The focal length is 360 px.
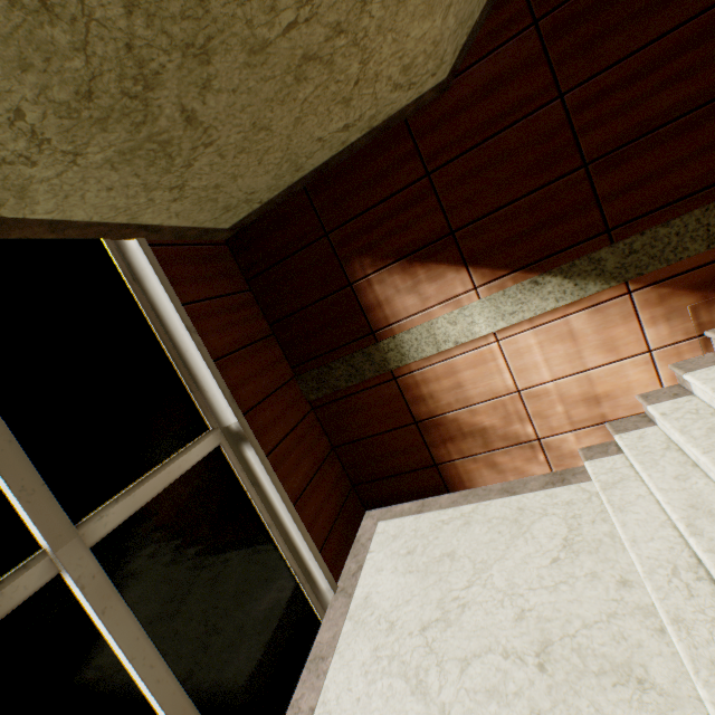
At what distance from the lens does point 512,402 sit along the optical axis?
3.24m

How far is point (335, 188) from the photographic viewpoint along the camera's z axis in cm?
314

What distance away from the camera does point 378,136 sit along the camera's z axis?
9.54 ft

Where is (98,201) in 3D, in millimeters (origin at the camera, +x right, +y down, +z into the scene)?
(-1431, -862, 1978)

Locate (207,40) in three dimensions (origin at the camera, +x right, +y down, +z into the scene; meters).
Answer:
(-0.56, -1.18, 1.33)

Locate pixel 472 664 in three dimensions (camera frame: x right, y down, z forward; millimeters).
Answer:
(676, 1809, 2109)

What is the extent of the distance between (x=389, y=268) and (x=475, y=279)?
2.45 ft

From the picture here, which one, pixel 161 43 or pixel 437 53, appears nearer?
pixel 161 43

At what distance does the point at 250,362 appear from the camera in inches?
129

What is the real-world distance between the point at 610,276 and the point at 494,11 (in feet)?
6.70

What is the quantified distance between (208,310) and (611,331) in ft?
10.8

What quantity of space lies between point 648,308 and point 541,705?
2.65m

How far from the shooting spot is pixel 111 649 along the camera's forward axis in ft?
5.98

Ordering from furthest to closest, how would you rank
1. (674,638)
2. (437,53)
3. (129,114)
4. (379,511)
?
(379,511)
(437,53)
(674,638)
(129,114)

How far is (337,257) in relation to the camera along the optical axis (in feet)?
10.9

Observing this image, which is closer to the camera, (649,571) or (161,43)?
(161,43)

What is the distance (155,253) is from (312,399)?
1964 mm

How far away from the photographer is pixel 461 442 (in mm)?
3498

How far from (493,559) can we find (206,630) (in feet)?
6.73

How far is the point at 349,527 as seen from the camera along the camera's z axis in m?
3.69

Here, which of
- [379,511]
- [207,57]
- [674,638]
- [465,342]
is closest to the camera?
[207,57]

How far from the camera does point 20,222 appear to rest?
1838 mm

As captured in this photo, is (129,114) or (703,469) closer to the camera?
(129,114)
